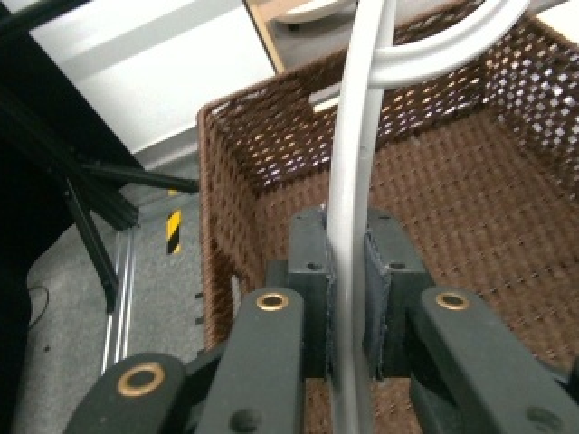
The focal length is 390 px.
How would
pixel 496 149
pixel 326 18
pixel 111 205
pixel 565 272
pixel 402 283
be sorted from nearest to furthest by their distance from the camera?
pixel 402 283
pixel 565 272
pixel 496 149
pixel 111 205
pixel 326 18

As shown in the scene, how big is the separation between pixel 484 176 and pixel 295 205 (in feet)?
0.57

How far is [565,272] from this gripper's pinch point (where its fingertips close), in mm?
238

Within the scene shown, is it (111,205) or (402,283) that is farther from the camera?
(111,205)

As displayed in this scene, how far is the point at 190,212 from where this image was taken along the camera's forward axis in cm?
134.9

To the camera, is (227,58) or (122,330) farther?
(227,58)

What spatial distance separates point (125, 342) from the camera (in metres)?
1.12

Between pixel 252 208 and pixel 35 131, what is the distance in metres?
0.96

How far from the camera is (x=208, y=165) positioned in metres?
0.30

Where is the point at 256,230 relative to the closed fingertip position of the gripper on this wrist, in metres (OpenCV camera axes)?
(-0.044, 0.006, 0.260)

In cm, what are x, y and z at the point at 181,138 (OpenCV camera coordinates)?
(-41.5, -30.5, 153.0)

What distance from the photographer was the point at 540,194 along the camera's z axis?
305mm

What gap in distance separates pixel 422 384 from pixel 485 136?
0.34 meters

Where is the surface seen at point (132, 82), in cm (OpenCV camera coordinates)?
(-53.5, -46.2, 135.5)

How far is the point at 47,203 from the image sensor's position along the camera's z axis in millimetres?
1247

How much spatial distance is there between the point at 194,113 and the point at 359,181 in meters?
1.48

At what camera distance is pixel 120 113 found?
1.42 meters

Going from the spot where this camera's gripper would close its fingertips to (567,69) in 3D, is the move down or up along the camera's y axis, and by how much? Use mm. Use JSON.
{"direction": "up", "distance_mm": 103}

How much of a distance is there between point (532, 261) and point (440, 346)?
0.27 metres

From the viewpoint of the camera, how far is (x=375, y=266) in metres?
0.08

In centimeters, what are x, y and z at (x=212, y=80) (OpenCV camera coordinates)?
(-27.2, -48.6, 140.0)

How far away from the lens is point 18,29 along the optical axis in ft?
3.07

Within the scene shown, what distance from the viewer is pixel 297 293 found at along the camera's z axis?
74 mm

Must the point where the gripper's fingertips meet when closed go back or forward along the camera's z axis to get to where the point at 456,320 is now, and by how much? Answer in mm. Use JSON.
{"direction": "back", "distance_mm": 48}

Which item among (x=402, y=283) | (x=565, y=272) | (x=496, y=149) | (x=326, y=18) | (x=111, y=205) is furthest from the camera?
(x=326, y=18)

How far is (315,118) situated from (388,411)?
0.815 ft

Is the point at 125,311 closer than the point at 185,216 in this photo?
Yes
